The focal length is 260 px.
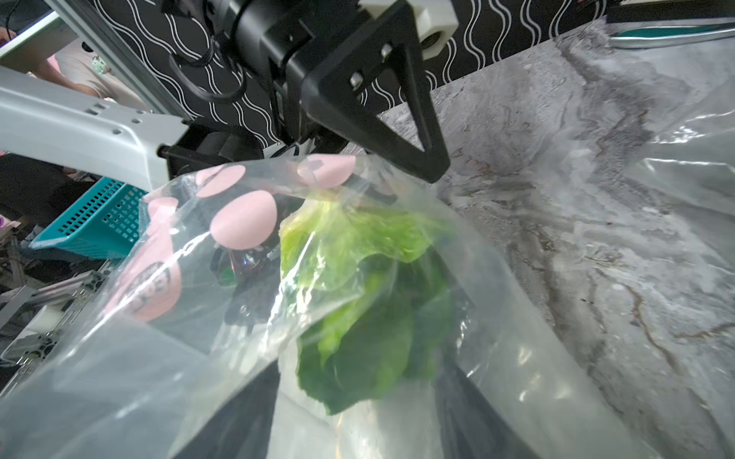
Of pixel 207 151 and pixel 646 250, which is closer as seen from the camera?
pixel 646 250

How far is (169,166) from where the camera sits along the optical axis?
21.9 cm

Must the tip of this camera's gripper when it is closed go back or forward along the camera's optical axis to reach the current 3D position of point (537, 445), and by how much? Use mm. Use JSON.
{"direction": "forward", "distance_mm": 38}

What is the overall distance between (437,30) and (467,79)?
0.942 ft

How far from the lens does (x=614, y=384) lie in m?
0.136

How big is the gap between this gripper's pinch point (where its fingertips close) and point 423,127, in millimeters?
115

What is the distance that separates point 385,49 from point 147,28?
1.769 ft

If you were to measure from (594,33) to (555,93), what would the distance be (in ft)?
0.384

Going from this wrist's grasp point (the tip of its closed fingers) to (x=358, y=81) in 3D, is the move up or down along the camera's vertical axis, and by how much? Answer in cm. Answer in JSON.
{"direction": "up", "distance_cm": 11.2}

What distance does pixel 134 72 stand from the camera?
474 mm

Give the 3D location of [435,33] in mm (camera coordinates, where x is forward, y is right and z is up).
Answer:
(150, 46, 104)

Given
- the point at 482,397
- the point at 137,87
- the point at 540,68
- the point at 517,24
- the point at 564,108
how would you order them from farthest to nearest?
the point at 137,87, the point at 517,24, the point at 540,68, the point at 564,108, the point at 482,397

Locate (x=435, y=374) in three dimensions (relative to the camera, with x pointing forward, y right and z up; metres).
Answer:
(0.115, 0.035, -0.062)

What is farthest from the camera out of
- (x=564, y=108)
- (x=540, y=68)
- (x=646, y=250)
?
(x=540, y=68)

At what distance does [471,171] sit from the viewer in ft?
0.883

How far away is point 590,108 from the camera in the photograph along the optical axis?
0.251 m

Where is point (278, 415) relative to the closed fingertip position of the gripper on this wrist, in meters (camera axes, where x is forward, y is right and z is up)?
(0.074, -0.052, -0.066)

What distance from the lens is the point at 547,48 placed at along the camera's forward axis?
34.3cm

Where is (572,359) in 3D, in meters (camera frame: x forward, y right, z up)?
(0.148, 0.124, -0.072)

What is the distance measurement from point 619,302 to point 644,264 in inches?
1.17

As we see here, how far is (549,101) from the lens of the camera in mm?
282

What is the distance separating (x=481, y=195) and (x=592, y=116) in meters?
0.127

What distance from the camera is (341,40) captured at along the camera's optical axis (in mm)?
114

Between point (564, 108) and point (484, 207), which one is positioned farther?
point (564, 108)

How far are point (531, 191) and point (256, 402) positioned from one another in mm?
248

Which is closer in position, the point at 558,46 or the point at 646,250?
the point at 646,250

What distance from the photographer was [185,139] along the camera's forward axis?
0.240m
